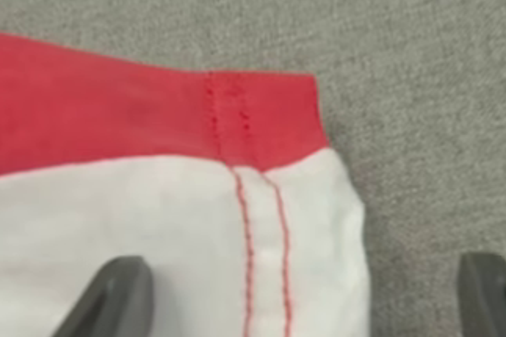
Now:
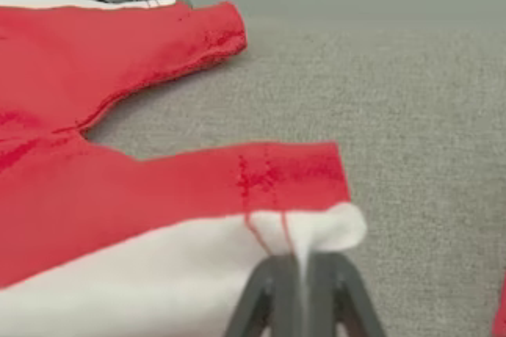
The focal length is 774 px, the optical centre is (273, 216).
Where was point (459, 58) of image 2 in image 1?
out of view
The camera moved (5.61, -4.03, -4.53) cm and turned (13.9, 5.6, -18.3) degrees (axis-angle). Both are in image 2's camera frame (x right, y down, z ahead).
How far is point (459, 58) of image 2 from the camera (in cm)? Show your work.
Same point in image 1: out of view, so can't triangulate
Estimated depth ≈ 34.2 cm
